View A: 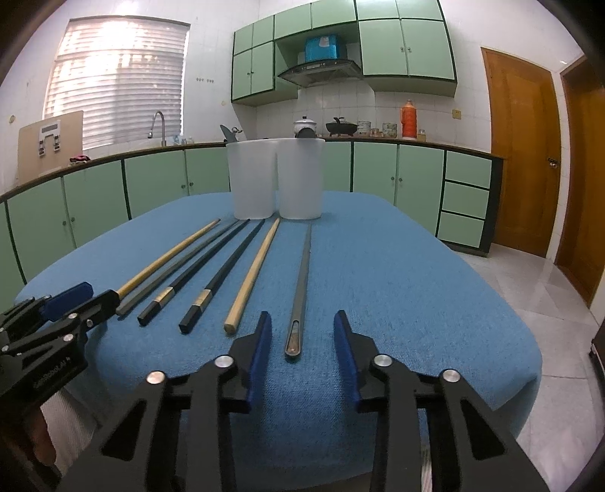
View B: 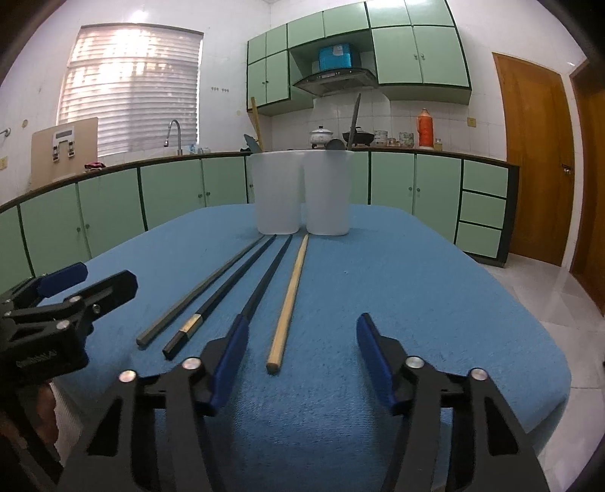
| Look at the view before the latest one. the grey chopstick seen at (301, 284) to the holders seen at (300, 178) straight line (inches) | 8 |
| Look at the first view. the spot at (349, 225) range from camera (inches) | 13 |
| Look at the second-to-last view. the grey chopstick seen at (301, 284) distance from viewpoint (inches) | 7 |
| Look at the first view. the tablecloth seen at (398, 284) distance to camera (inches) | 7 |
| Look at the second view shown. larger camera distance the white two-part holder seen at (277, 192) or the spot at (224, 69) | spot at (224, 69) |
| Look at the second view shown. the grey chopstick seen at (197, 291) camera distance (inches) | 7 |
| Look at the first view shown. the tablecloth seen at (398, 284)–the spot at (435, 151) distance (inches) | 66 |
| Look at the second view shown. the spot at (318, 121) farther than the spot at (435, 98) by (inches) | 33 |
